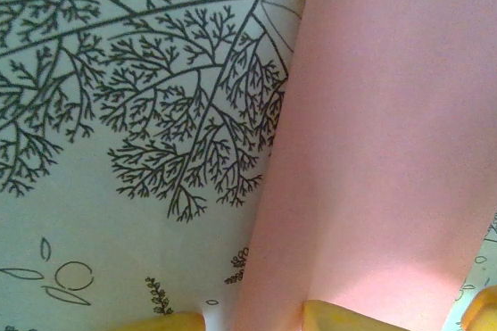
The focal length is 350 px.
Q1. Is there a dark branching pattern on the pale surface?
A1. Yes, the pale surface has dark branch-like lines on it.

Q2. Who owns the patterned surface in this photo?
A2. The photo can't show who owns the patterned surface.

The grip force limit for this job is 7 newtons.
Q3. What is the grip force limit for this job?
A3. The grip force limit is 7 newtons.

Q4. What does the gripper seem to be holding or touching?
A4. A plain pink object

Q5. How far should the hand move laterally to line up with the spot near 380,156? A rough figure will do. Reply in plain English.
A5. The off-center distance of the spot near 380,156 from the gripper centerline is 3 cm to the right.

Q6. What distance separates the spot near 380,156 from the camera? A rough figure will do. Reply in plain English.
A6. The camera sees the spot near 380,156 at a depth of 9 cm.

